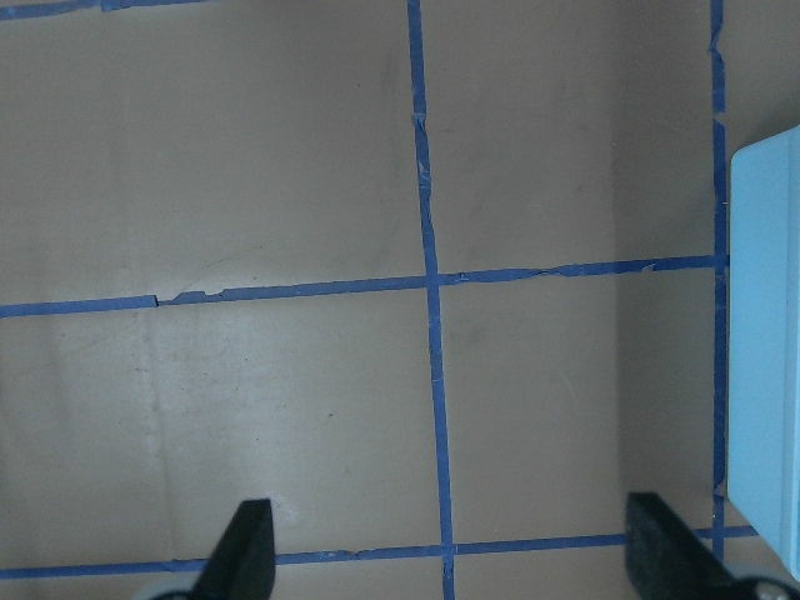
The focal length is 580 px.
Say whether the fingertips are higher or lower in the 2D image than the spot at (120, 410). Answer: Lower
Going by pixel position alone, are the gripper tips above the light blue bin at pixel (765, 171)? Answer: No
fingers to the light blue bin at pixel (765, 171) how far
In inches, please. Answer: Approximately 15.7 inches
